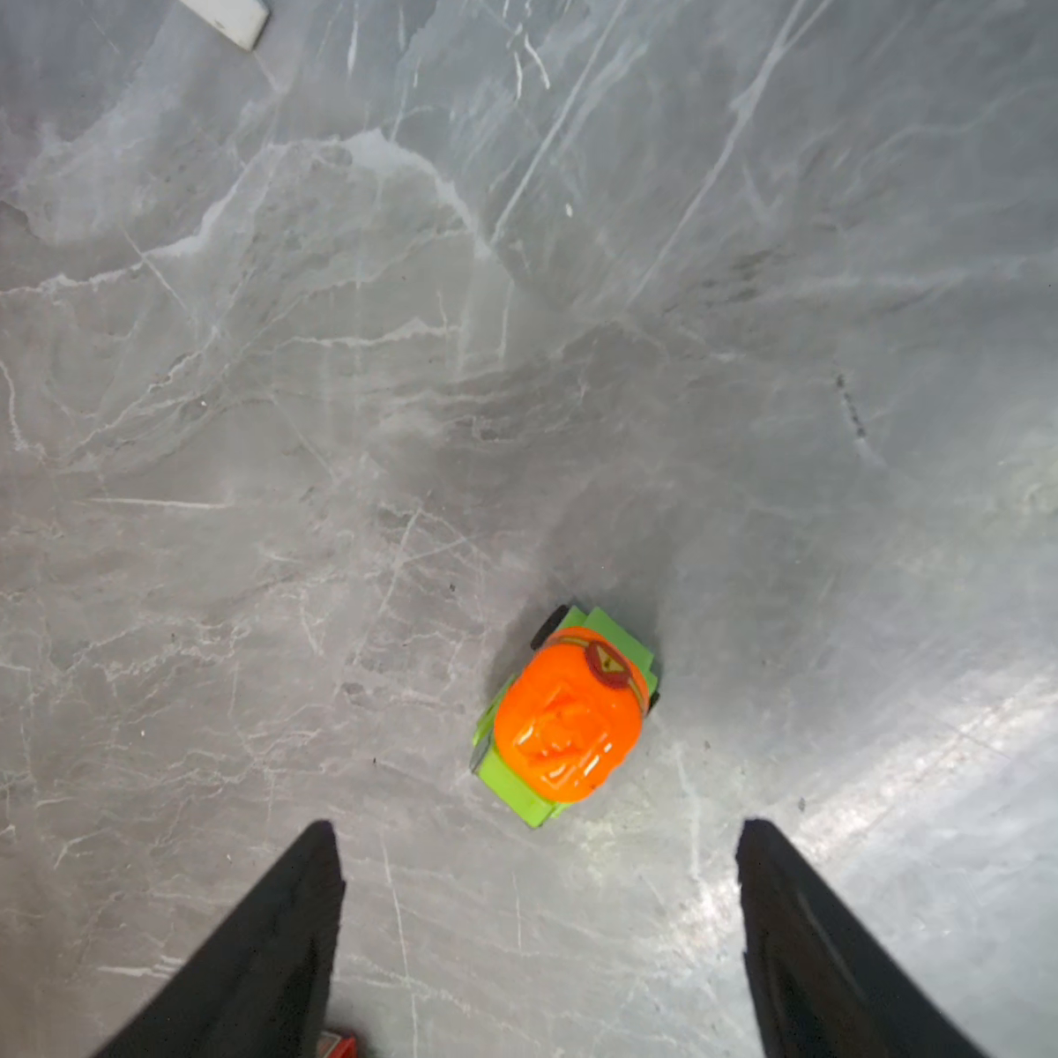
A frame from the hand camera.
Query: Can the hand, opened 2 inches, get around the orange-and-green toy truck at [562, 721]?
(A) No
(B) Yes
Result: (B)
